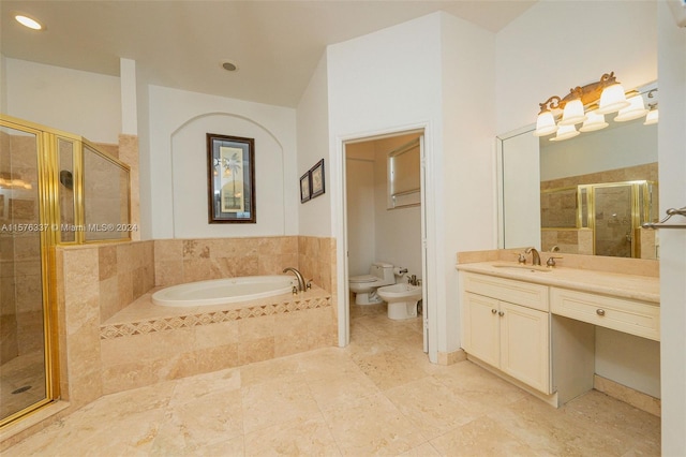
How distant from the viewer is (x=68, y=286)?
1.57 meters

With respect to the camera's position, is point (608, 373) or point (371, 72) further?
point (371, 72)

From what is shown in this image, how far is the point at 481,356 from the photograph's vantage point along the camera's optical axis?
1815mm

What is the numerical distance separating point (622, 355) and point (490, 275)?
2.77ft

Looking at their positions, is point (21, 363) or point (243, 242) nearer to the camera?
point (21, 363)

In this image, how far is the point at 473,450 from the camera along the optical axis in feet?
3.92

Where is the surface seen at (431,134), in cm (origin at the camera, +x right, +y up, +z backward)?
(71, 76, -196)

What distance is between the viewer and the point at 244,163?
10.6ft

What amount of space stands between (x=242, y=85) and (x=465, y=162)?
2614mm

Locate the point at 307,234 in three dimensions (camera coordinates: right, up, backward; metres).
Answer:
(-0.45, -0.07, -3.05)

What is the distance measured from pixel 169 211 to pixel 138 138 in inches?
33.1

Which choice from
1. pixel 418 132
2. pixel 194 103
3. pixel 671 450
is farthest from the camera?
pixel 194 103

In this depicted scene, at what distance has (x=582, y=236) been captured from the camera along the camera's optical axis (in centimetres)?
170

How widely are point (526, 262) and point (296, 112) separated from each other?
10.6 ft

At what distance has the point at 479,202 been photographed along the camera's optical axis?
2.11m

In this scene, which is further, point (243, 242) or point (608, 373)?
point (243, 242)

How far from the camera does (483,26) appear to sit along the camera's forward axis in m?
2.09

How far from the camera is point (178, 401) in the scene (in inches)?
62.6

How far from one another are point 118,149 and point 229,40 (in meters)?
1.62

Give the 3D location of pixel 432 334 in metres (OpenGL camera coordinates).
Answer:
(0.73, -0.87, -1.99)

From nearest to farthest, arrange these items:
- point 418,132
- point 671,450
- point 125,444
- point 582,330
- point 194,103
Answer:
point 671,450
point 125,444
point 582,330
point 418,132
point 194,103

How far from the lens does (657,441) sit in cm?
121

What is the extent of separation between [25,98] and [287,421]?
148 inches
